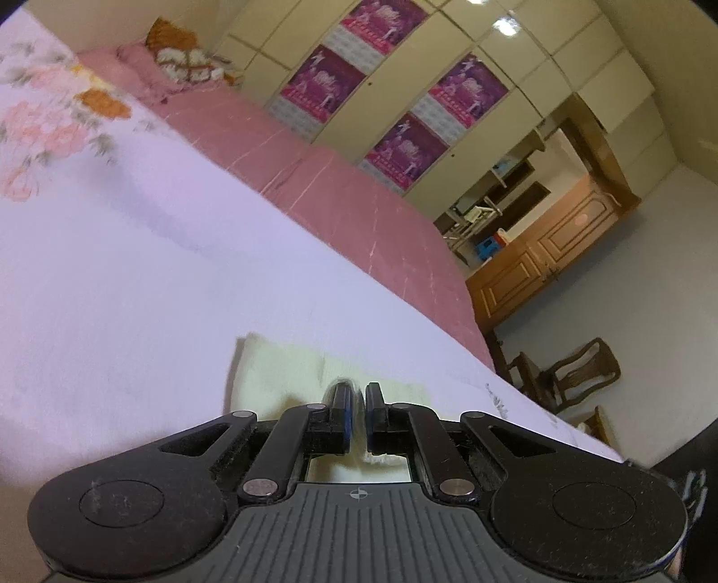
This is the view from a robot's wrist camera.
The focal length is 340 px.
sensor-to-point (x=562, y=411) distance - 2.2 m
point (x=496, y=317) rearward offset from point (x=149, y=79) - 2.1 m
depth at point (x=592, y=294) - 2.4 m
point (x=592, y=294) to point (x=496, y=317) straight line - 0.9 m
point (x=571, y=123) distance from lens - 2.2 m
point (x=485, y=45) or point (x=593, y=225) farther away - point (x=593, y=225)
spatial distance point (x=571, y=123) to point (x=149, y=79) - 3.1 m
